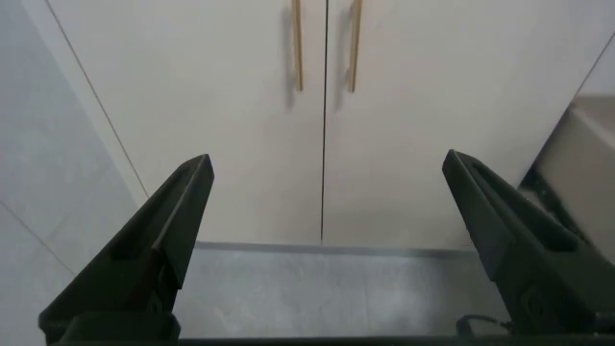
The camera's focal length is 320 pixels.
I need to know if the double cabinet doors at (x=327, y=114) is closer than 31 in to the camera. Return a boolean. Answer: true
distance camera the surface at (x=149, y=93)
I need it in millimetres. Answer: Close to 514 mm.
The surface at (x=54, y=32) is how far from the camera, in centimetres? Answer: Looks like 45.4 cm.
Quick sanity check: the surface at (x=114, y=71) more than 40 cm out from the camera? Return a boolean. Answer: true
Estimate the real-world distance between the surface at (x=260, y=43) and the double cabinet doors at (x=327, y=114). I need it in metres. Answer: Roughly 0.153 m.
